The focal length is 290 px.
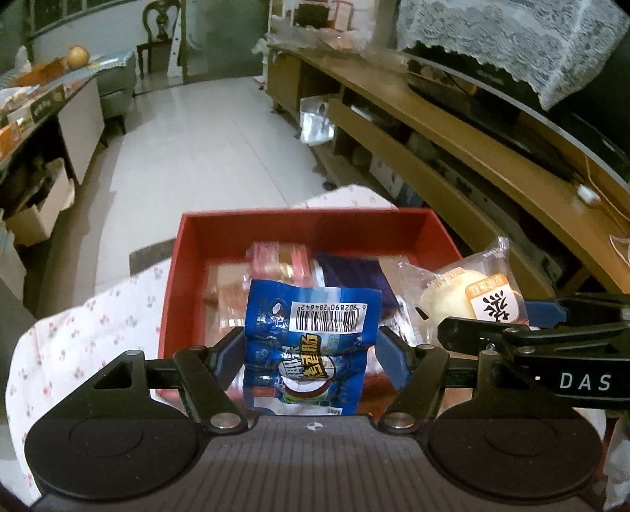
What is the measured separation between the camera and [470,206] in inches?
16.32

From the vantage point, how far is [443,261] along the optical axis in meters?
0.315

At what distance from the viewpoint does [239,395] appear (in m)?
0.175

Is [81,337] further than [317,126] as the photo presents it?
No

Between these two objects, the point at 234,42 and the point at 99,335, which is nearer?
the point at 99,335

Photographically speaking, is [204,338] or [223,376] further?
[204,338]

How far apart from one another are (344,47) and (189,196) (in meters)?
0.760

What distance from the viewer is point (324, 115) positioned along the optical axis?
912mm

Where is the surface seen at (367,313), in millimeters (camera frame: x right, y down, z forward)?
(27, 24, 151)

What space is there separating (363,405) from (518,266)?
30.0 cm

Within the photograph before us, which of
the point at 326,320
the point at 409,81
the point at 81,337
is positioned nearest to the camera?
the point at 326,320

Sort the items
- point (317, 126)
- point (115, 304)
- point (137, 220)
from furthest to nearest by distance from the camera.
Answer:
point (317, 126), point (137, 220), point (115, 304)

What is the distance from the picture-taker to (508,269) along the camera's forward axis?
0.527 feet

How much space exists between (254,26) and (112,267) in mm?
2345

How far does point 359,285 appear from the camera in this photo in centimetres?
29.2

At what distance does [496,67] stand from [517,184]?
1.197 ft

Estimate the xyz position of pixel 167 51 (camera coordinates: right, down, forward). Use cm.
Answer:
(-150.4, -219.9, 213.2)

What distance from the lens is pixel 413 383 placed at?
79mm

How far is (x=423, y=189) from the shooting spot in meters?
0.504

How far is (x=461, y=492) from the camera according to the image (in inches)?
1.41

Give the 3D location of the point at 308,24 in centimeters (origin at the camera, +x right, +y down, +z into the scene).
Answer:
(-3.0, -120.2, 109.5)

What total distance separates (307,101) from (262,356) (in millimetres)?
1007

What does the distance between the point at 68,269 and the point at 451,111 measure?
106.5cm
